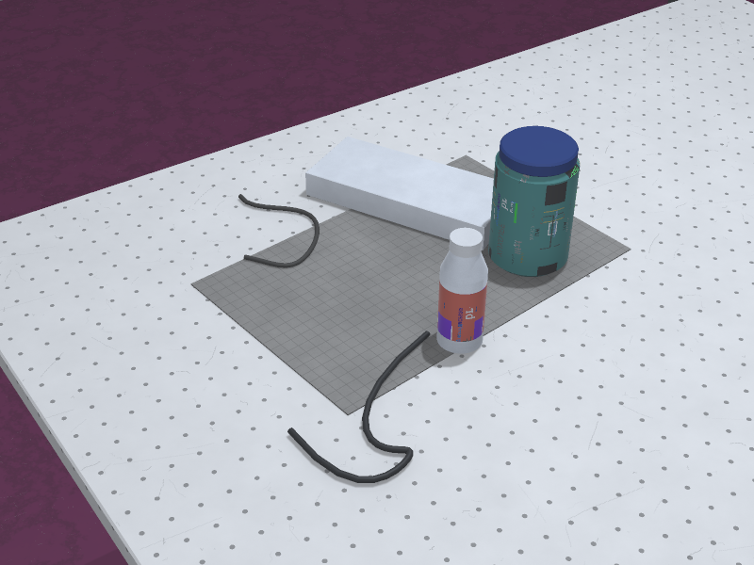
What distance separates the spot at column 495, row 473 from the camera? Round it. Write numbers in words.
one hundred centimetres
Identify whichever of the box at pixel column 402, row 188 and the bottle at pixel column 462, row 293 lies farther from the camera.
the box
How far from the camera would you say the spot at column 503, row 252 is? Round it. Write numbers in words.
one hundred twenty-one centimetres
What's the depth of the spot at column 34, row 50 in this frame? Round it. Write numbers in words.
three hundred sixty-five centimetres
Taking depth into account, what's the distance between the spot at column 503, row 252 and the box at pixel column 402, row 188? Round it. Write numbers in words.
fifteen centimetres
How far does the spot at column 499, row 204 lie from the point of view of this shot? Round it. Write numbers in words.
one hundred nineteen centimetres
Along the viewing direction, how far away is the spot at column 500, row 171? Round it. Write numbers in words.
one hundred sixteen centimetres
